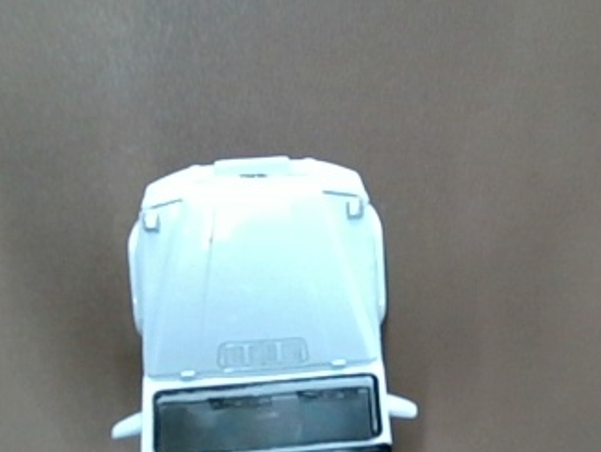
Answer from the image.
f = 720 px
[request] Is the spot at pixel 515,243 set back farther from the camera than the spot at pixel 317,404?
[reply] yes
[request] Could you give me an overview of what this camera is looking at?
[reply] The camera looks down on the front part of a white model vehicle, with its hood, windshield and side mirrors visible. It rests on a plain brown surface, and the rest of the vehicle is cut off by the bottom of the picture.
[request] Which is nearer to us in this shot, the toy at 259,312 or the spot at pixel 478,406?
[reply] The toy at 259,312 sits closer.
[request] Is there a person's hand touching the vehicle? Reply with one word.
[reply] No
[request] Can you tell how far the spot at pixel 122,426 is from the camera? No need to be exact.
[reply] It's roughly 6 inches from the lens.
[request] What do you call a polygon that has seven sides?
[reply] A heptagon
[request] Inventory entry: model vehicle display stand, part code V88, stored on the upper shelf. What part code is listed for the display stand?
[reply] The listed part code is V88.
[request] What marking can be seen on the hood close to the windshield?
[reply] There is a grille-like vent outline divided into several small sections.
